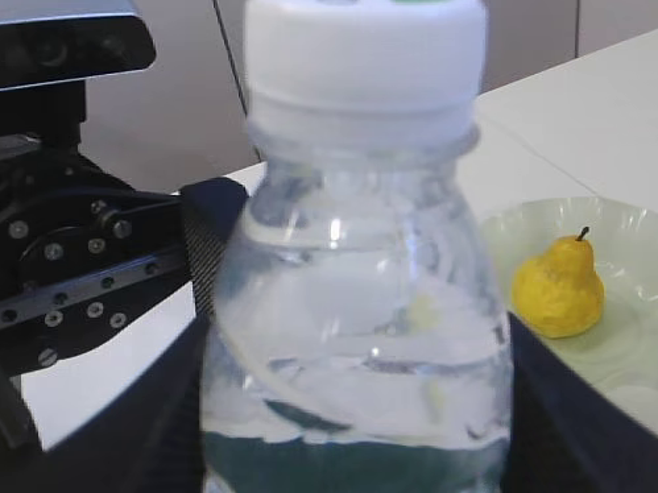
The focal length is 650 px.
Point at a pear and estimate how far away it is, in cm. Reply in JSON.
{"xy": [558, 288], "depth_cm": 54.7}
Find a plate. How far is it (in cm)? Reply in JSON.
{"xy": [644, 299], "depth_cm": 59.5}
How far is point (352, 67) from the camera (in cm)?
9.3
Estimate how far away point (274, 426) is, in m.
0.099
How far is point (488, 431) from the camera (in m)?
0.100
